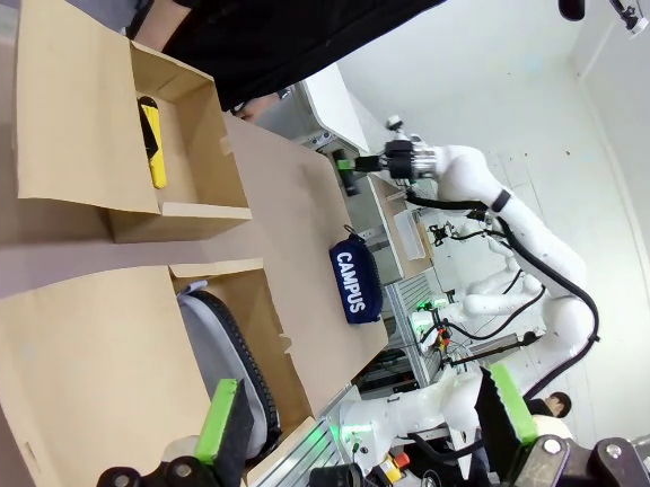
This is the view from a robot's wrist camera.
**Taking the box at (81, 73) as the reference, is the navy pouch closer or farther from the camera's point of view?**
Farther

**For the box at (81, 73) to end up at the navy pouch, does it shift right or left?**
Right

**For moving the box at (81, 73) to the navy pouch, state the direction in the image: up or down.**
Down

